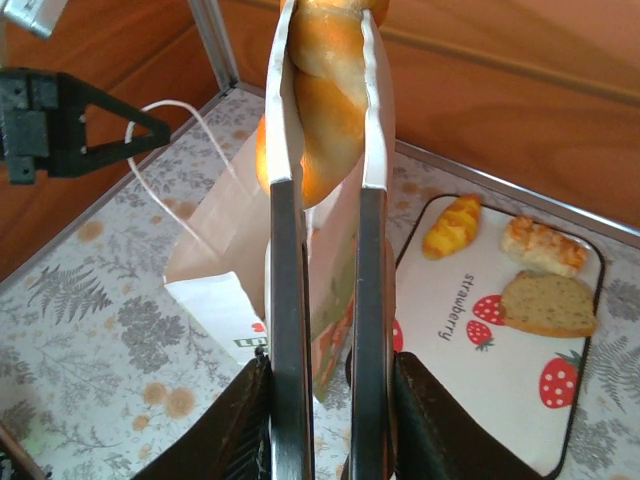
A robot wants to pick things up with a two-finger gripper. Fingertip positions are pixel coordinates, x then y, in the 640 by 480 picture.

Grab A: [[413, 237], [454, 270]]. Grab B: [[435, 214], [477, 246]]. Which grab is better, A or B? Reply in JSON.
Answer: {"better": "B", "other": "slips"}

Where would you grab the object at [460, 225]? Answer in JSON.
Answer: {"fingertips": [[432, 218], [478, 244]]}

